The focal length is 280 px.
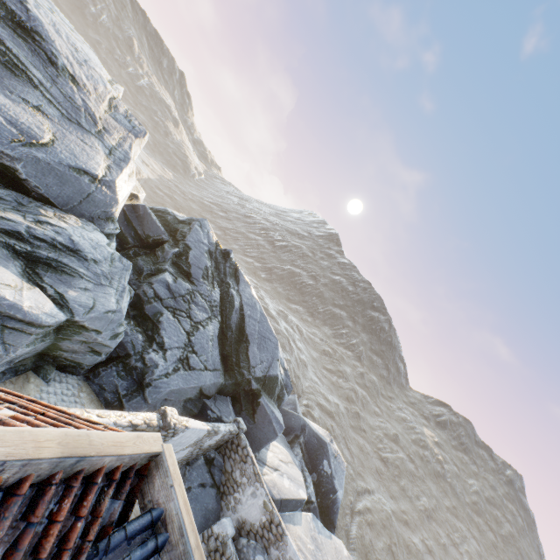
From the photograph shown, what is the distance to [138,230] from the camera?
16.6 m

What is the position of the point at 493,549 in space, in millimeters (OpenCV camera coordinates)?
(45514, 57663, 59812)

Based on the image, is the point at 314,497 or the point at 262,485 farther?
the point at 314,497

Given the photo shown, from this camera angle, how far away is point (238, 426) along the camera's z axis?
13.5 m

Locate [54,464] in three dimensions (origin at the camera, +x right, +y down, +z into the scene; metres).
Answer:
(-1.43, 1.17, 1.78)

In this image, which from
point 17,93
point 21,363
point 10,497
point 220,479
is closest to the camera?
point 10,497

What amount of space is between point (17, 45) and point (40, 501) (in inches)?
638

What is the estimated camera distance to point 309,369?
52.4 meters

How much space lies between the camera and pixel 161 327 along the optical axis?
42.3 feet

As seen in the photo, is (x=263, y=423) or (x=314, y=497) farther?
(x=314, y=497)

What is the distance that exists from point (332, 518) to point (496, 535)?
79867mm

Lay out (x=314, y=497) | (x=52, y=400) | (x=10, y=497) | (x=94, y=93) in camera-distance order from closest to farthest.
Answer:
1. (x=10, y=497)
2. (x=52, y=400)
3. (x=94, y=93)
4. (x=314, y=497)

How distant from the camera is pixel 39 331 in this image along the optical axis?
775 centimetres

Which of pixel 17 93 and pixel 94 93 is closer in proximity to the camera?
pixel 17 93

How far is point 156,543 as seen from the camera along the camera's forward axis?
7.50 feet

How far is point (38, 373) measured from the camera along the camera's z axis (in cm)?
930

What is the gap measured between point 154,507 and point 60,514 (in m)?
0.80

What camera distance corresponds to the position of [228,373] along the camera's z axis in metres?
16.0

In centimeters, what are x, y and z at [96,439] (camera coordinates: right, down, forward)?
(-139, 121, 212)

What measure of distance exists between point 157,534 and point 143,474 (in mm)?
467

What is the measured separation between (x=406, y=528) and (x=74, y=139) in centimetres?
5796

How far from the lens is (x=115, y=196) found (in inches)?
508

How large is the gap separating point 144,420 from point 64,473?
679 centimetres
